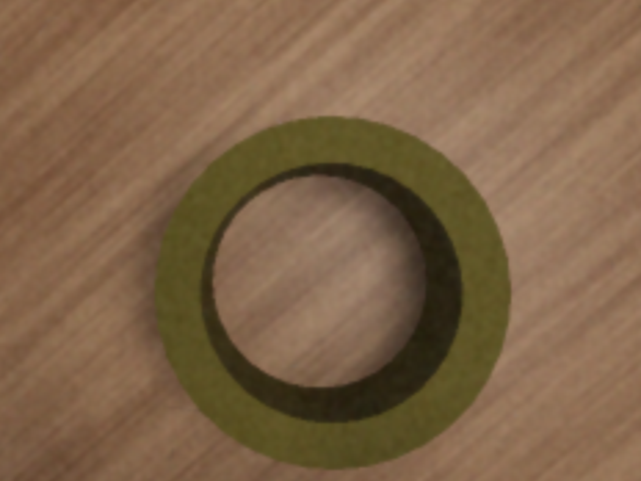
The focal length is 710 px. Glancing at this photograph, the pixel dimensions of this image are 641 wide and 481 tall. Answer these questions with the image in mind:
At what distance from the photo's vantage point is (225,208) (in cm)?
20.7

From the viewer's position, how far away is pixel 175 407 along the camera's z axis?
25.4 cm

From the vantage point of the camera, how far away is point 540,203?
0.263 m

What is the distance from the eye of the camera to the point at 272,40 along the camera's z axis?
0.255 meters

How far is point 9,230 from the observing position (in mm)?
249

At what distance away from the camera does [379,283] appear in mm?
259

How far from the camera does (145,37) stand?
9.91 inches

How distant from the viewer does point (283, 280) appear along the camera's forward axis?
0.256m
